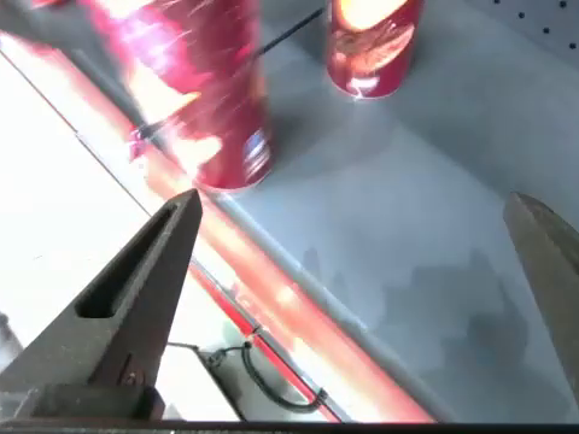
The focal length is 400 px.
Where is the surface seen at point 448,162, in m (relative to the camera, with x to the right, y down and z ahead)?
(0.114, -0.039, 0.277)

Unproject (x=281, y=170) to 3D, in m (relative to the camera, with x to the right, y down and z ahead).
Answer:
(-0.005, -0.032, 0.280)

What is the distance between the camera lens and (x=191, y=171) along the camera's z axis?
0.846 feet

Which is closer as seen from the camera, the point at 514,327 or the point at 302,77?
the point at 514,327

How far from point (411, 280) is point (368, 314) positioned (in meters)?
0.04

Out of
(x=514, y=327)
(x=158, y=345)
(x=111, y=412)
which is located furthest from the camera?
(x=514, y=327)

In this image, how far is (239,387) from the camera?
1031 millimetres

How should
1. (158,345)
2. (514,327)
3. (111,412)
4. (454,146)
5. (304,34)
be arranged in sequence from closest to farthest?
(111,412), (158,345), (514,327), (454,146), (304,34)

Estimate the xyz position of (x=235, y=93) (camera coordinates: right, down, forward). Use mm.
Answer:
(-25, -58, 189)

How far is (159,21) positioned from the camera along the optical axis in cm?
14.4

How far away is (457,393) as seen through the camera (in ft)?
0.70

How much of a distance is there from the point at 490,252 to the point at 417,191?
6.2 cm

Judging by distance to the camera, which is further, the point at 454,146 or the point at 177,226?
the point at 454,146

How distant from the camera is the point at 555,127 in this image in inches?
11.32

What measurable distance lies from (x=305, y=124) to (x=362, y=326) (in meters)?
0.15

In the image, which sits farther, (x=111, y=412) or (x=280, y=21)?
(x=280, y=21)

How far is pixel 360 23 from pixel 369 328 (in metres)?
0.19

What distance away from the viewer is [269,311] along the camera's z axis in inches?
9.92

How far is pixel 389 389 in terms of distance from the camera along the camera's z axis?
8.57 inches

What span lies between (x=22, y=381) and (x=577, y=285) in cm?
10.7

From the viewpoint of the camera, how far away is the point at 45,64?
346 millimetres

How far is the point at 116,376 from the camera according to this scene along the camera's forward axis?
75 mm

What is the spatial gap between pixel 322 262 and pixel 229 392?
2.961 feet
